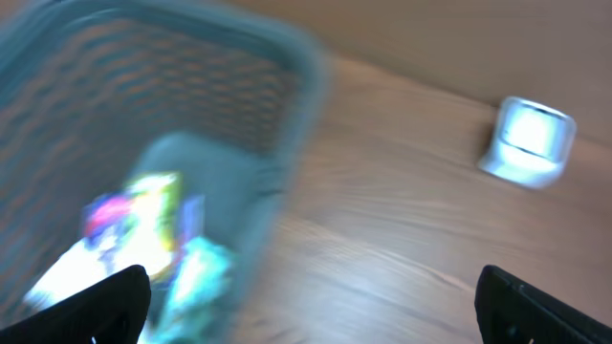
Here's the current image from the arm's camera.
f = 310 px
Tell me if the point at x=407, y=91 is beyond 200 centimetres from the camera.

No

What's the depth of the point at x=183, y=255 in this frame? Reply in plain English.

That's 39.4 centimetres.

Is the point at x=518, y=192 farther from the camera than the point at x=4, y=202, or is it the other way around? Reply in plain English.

It's the point at x=518, y=192.

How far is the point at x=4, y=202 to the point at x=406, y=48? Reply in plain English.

About 66.2 centimetres, straight-line.

